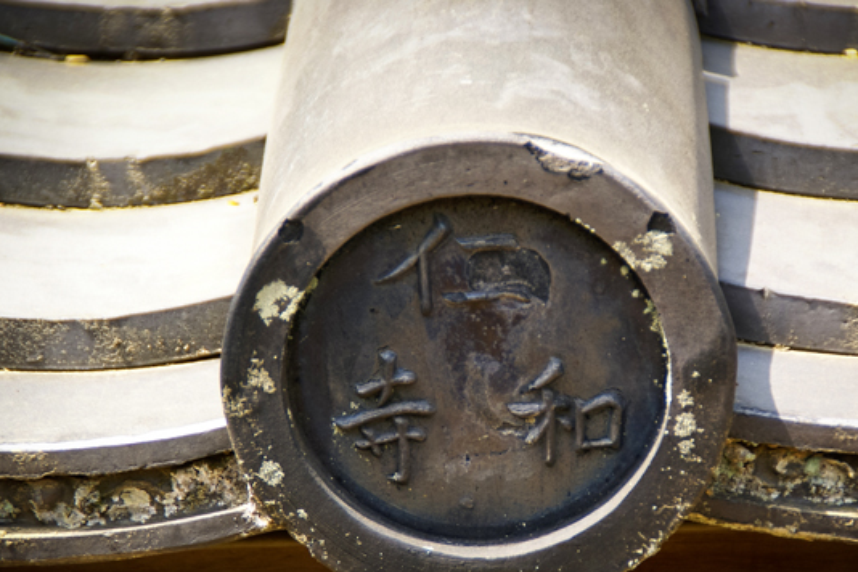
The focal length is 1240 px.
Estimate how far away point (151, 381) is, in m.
0.446
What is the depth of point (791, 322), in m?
0.439
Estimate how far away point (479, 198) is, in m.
0.376
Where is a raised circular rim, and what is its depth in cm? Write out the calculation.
Position in the image: (473, 559)
Edge pixels: (227, 347), (728, 410)
Span in pixels = √((728 − 227)² + (410 − 347)²) = 505 px
Physical span ≈ 15.8 cm
Depth = focal length × physical span ÷ span in pixels = 1240 × 15.8 ÷ 505 = 38.8 cm
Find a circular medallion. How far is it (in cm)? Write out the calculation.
Position in the image: (478, 373)
Edge pixels: (222, 368), (733, 383)
Span in pixels = √((733 − 222)² + (383 − 368)²) = 511 px
Physical span ≈ 16.2 cm
Depth = focal length × physical span ÷ span in pixels = 1240 × 16.2 ÷ 511 = 39.3 cm
